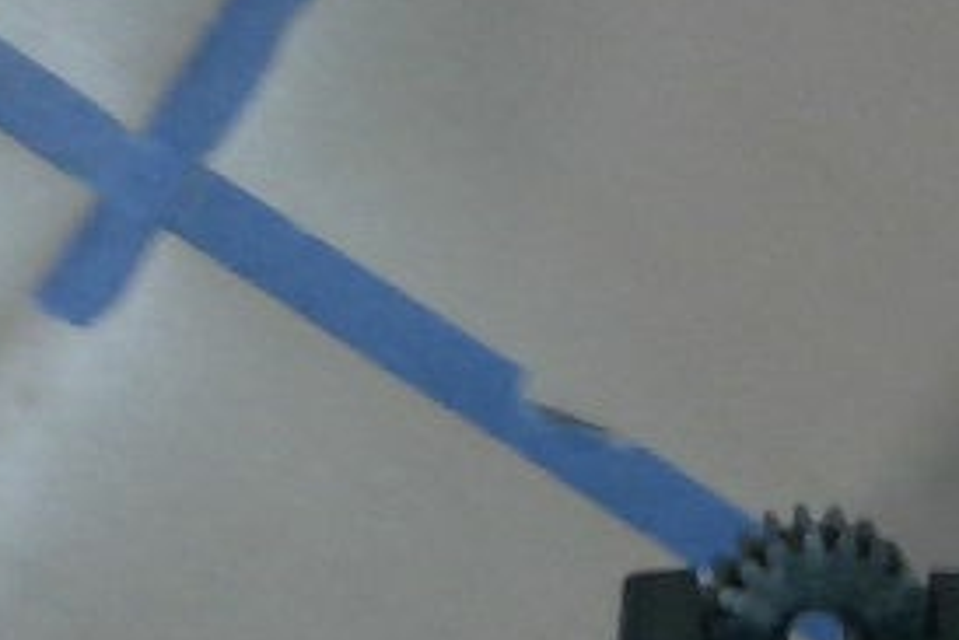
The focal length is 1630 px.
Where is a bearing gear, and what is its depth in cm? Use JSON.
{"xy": [813, 613], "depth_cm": 14.7}
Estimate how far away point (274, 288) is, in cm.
21.6
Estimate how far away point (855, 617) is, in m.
0.147
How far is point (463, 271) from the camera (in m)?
0.216
